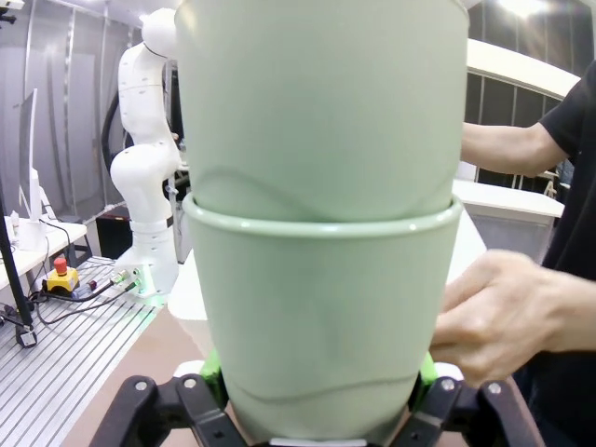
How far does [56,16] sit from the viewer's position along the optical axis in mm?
2192

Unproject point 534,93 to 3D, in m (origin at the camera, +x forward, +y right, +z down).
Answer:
(4.776, 4.444, -2.647)

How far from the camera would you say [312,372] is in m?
0.08

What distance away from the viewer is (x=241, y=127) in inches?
2.38

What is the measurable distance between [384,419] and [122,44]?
16.245 ft

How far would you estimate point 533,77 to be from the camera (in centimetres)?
462.1

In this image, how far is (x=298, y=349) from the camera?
2.89 inches

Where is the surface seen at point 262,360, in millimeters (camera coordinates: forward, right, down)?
(78, -9, 31)

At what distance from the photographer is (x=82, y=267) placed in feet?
3.05

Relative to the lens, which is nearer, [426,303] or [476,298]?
[426,303]

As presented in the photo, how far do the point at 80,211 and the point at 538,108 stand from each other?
24.900 ft

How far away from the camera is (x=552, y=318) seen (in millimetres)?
158

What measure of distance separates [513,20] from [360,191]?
6.91 metres

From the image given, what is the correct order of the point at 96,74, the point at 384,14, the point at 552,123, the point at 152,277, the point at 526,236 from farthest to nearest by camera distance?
the point at 96,74 → the point at 526,236 → the point at 152,277 → the point at 552,123 → the point at 384,14

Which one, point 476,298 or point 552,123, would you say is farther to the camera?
point 552,123

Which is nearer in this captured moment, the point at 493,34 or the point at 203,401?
the point at 203,401

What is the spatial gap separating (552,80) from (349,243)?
715.7cm

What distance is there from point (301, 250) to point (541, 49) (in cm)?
709.3

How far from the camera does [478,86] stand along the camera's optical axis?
500.7 centimetres

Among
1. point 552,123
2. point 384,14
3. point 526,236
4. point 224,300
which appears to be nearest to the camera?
point 384,14

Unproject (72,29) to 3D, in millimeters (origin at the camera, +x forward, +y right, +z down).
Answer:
(2510, -2415, -2200)

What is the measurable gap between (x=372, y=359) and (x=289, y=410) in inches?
1.10

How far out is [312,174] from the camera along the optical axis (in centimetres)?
6.1
